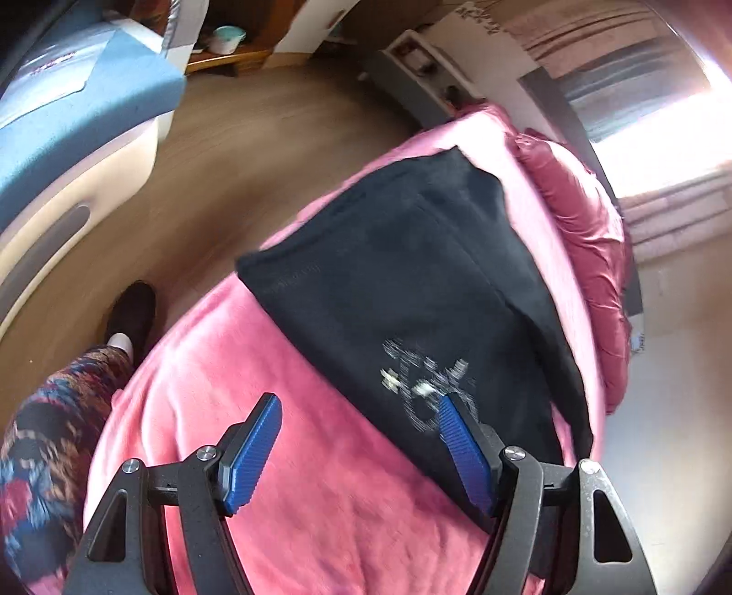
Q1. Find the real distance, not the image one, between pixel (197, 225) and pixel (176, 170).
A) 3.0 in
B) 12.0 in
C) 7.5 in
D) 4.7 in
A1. C

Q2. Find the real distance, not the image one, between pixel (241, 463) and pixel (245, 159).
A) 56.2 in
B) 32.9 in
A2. B

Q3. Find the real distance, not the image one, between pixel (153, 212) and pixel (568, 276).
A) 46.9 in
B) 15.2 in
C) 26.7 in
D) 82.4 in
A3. A

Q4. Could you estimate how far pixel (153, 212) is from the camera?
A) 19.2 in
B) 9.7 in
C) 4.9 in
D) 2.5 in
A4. A

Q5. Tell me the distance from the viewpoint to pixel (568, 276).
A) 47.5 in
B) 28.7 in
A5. B

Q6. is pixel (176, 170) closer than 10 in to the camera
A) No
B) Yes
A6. A

